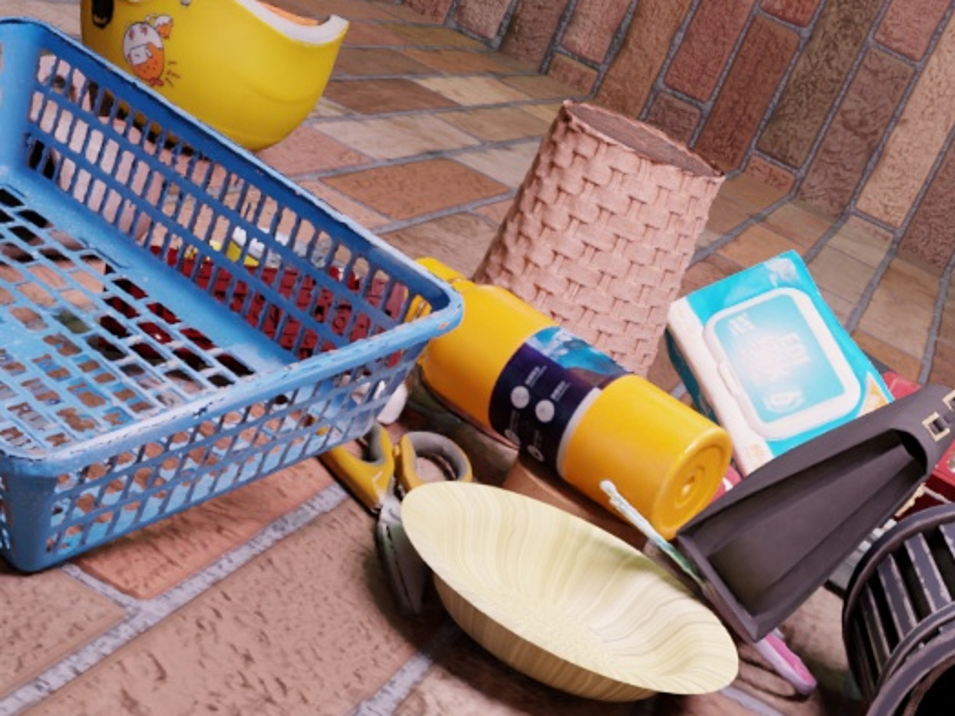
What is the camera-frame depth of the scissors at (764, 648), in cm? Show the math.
Edges: (607, 480), (814, 692)
True size parallel to the image plane ≈ 16.3 cm
Size in the image = √((814 − 607)² + (692 − 480)²) = 296 px
Focal length ≈ 1670 px
Distance = focal length × true size / size in the image = 1670 × 16.3 / 296 = 92.0 cm
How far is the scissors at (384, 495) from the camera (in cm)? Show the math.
Edges: (337, 447), (422, 611)
True size parallel to the image plane ≈ 9.9 cm
Size in the image = √((422 − 337)² + (611 − 447)²) = 185 px
Distance = focal length × true size / size in the image = 1670 × 9.9 / 185 = 89.4 cm
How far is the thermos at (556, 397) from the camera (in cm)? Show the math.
Edges: (419, 263), (730, 462)
True size parallel to the image plane ≈ 22.3 cm
Size in the image = √((730 − 419)² + (462 − 263)²) = 369 px
Distance = focal length × true size / size in the image = 1670 × 22.3 / 369 = 100.9 cm
